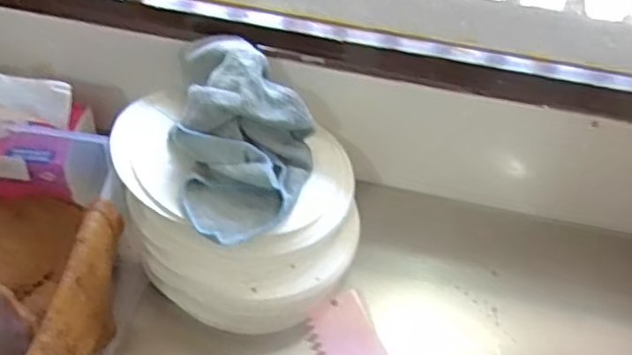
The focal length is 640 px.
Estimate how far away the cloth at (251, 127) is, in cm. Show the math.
Edge pixels: (238, 36), (238, 243)
Real size ≈ 20.8 cm
Apparent size = 243 − 36 = 207 px
Distance from the camera = focal length × real size / apparent size = 640 × 20.8 / 207 = 64.3 cm
